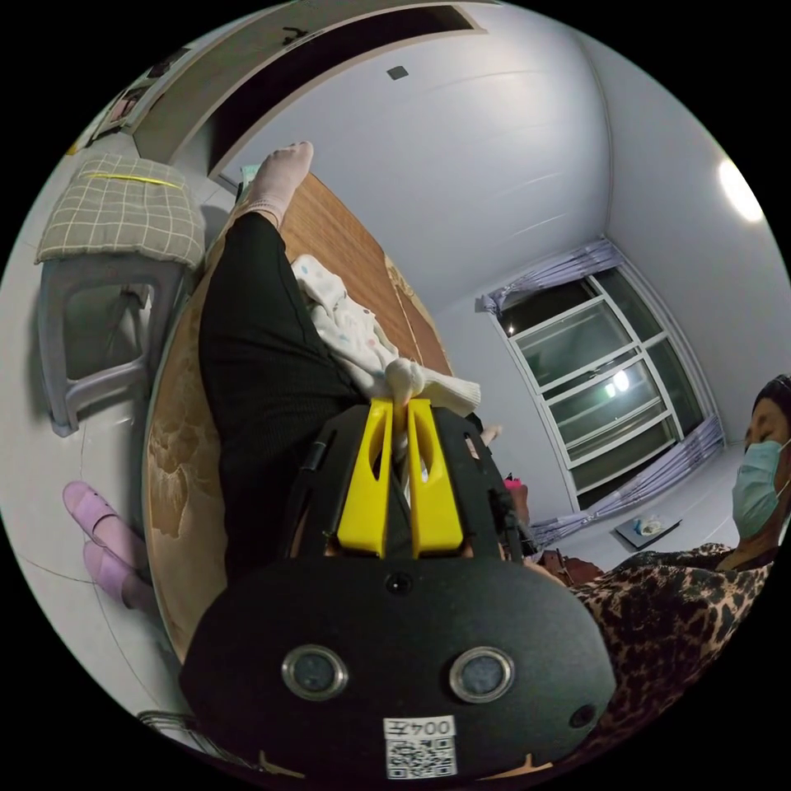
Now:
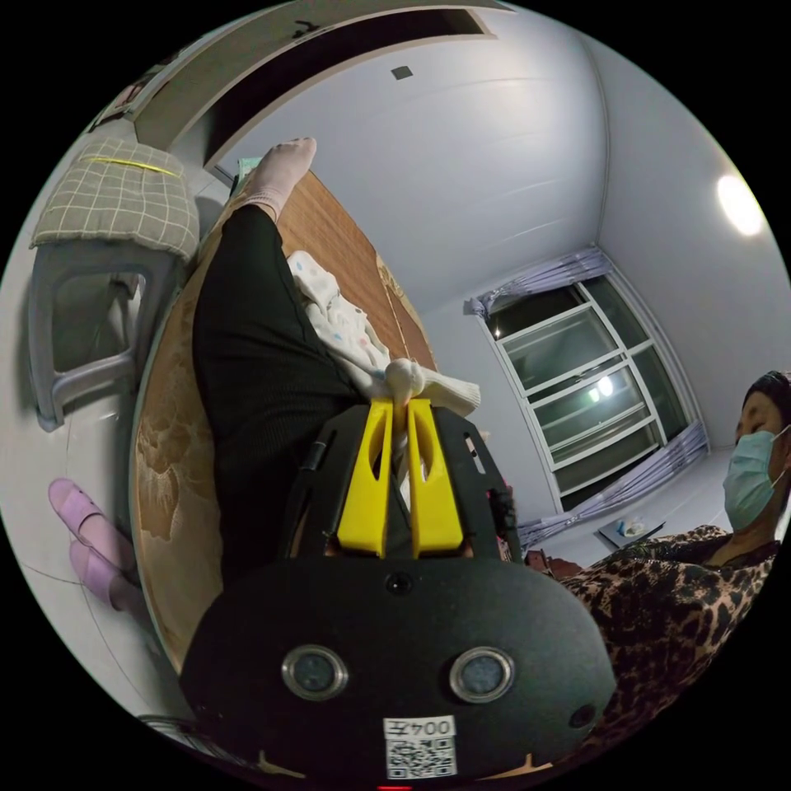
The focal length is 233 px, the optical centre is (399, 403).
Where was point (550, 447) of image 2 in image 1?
[566, 445]
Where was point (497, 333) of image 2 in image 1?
[510, 329]
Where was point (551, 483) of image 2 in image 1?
[568, 481]
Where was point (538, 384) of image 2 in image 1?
[553, 380]
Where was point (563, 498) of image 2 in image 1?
[579, 497]
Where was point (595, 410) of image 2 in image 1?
[611, 406]
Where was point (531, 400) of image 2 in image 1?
[546, 396]
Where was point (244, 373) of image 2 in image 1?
[246, 376]
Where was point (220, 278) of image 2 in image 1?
[223, 286]
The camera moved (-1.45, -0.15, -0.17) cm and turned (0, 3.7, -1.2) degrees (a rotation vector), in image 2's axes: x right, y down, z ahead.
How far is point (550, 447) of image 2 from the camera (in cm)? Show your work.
Same point in image 1: (566, 445)
Lens distortion: too large to triangulate
Depth ≈ 243.0 cm
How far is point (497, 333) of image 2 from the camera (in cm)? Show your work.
Same point in image 1: (510, 329)
Lens distortion: too large to triangulate
Depth ≈ 291.5 cm
